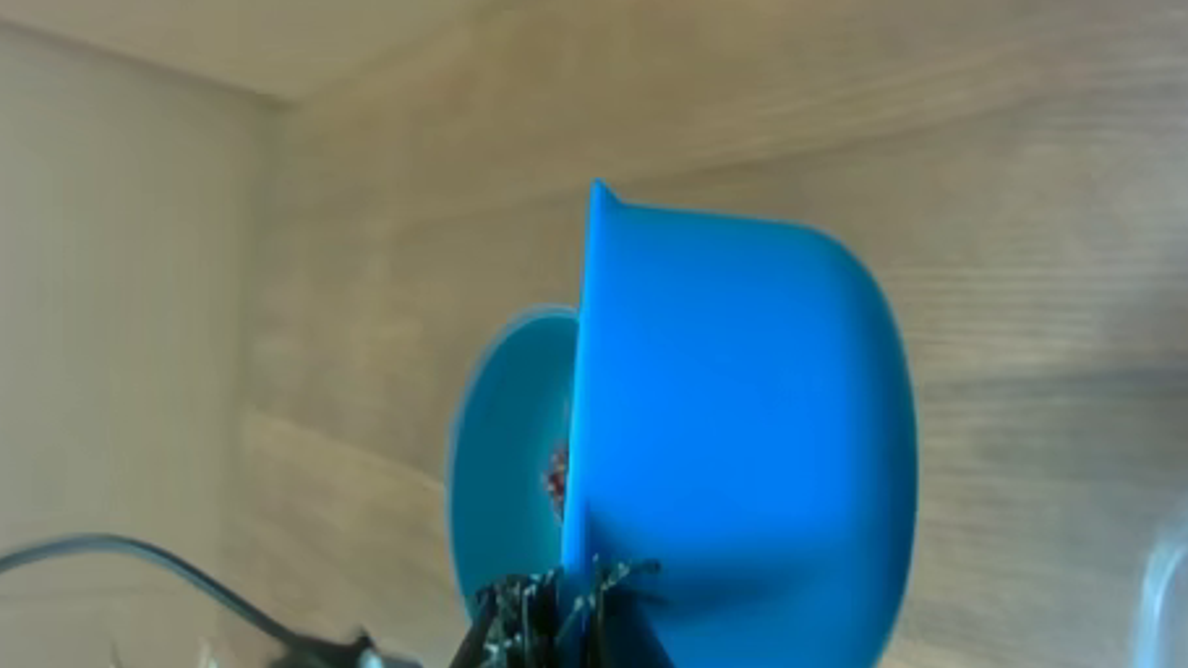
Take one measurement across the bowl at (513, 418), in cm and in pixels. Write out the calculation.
Physical span ≈ 5.1 cm
Edges: (451, 456), (547, 463)
Span in the image = √((547 − 451)² + (463 − 456)²) = 96 px
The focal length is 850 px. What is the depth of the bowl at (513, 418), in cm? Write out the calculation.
Depth = focal length × physical span ÷ span in the image = 850 × 5.1 ÷ 96 = 45.2 cm
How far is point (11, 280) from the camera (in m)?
0.938
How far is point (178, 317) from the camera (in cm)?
103.8
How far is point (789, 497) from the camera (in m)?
0.098
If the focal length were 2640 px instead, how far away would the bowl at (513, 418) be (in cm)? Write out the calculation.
Depth = focal length × physical span ÷ span in the image = 2640 × 5.1 ÷ 96 = 140.2 cm
